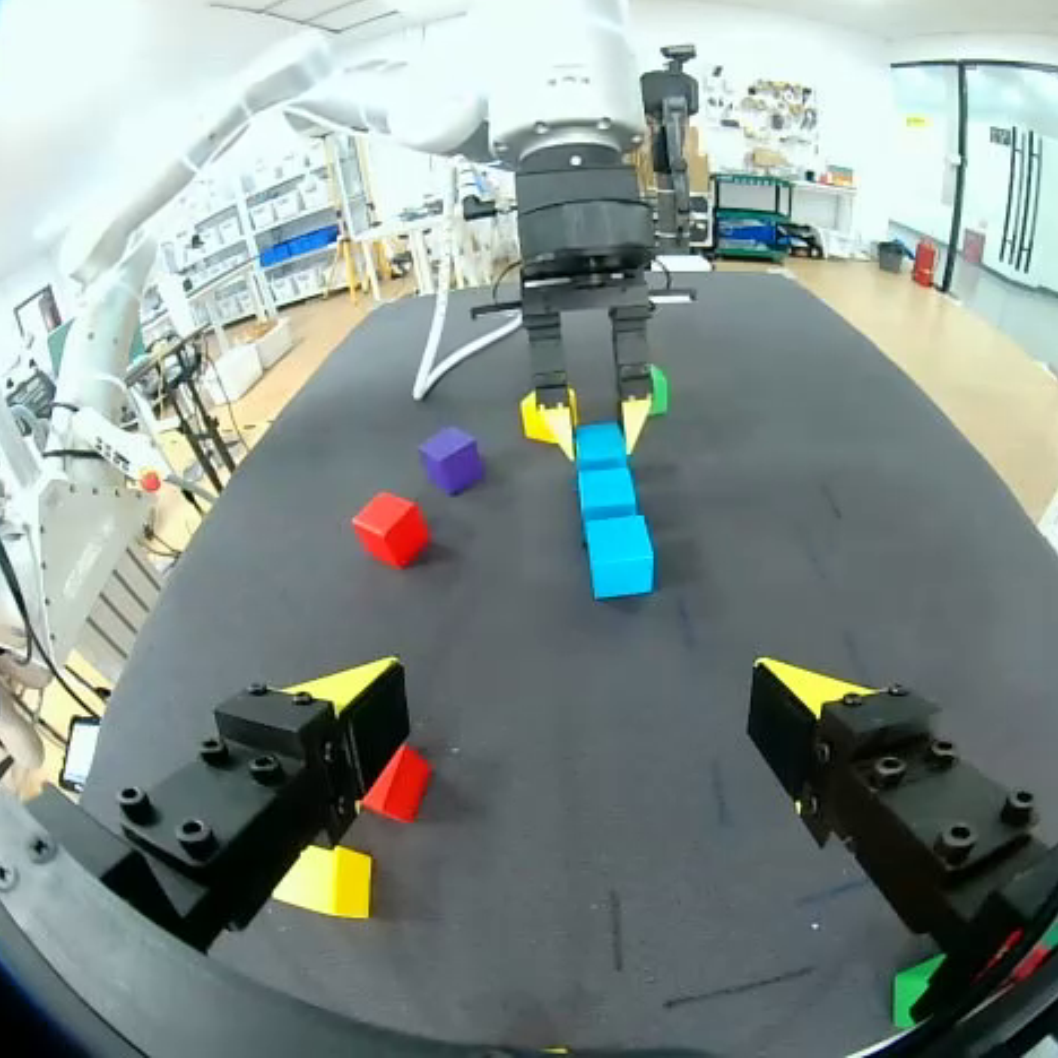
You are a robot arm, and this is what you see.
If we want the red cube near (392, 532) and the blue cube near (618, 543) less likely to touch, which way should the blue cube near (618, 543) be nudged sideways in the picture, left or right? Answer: Right
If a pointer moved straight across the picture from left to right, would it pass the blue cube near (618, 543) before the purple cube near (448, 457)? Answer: No
